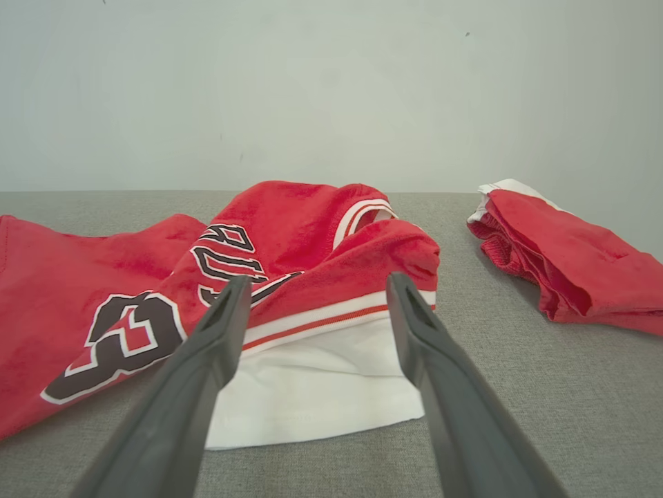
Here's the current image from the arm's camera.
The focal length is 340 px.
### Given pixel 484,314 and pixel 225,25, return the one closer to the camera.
pixel 484,314

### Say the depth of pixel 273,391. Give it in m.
0.196

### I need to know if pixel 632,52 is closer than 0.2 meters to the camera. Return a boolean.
False

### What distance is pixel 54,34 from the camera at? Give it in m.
0.537

